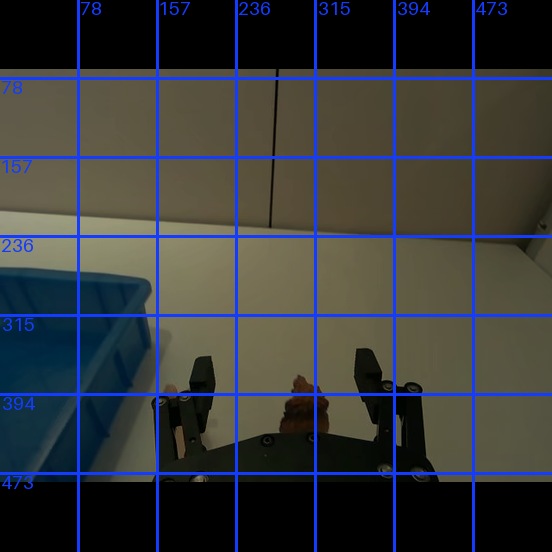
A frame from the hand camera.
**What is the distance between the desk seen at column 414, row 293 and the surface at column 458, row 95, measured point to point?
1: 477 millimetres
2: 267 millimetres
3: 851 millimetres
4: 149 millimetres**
2

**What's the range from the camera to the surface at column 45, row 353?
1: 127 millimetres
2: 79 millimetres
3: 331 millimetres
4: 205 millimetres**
3

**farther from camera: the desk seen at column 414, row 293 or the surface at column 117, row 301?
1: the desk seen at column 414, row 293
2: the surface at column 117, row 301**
1

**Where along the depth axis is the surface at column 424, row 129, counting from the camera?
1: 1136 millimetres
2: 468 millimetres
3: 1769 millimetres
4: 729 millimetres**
2

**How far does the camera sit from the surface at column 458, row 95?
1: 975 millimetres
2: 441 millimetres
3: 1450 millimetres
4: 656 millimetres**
2

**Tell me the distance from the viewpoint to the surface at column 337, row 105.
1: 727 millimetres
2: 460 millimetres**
2

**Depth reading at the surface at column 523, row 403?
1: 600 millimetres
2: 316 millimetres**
2

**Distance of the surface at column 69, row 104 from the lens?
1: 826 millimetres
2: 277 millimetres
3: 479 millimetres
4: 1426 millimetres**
3

